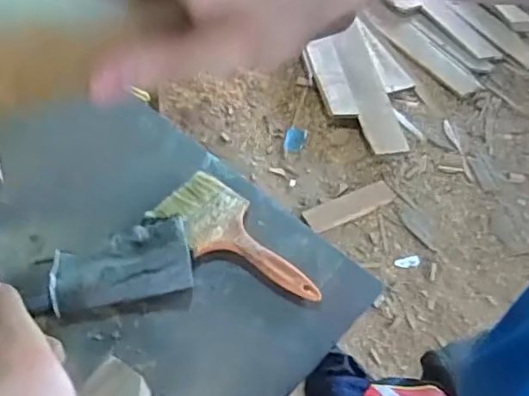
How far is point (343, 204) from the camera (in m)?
1.633
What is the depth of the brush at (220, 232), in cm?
55.9
